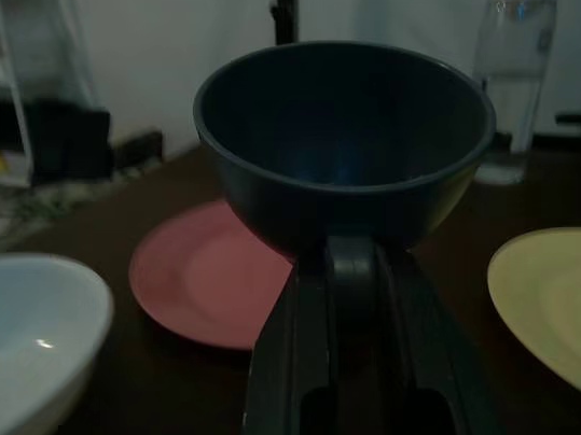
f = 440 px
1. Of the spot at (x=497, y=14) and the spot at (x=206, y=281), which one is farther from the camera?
The spot at (x=497, y=14)
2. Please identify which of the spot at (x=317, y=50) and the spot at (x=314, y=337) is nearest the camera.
The spot at (x=314, y=337)
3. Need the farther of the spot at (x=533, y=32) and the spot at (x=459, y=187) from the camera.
The spot at (x=533, y=32)
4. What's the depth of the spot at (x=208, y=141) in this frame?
109 mm
